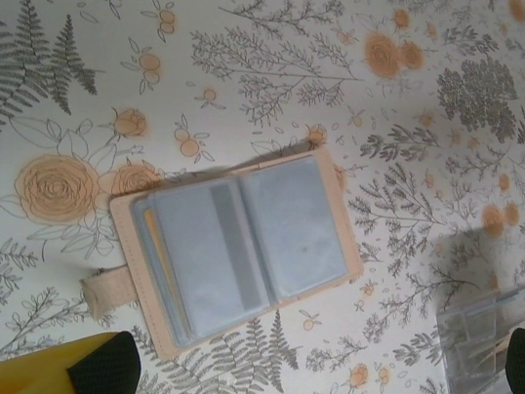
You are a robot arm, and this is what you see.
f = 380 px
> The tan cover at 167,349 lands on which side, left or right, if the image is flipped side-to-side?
Right.
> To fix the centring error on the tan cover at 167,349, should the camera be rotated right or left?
Left.
